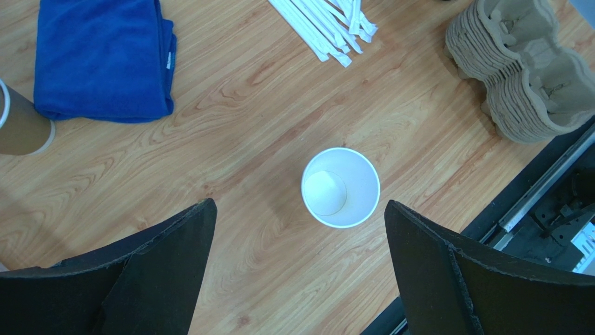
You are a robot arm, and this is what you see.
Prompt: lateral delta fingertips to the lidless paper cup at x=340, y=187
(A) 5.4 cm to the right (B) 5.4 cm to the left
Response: A

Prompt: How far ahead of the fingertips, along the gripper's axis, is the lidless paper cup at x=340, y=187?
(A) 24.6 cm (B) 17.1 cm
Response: B

